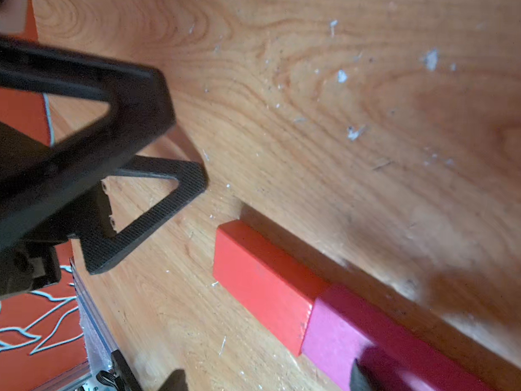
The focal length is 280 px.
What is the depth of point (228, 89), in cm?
13.9
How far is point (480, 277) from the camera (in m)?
0.082
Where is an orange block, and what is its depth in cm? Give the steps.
Pixel: (257, 271)
Opposite edges: (246, 308), (287, 253)
Size in the image = √((287 - 246)² + (308 - 253)²) = 69 px
Real size ≈ 3.3 cm
Distance = focal length · real size / size in the image = 280 · 3.3 / 69 = 13.4 cm
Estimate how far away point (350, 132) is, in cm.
10.1
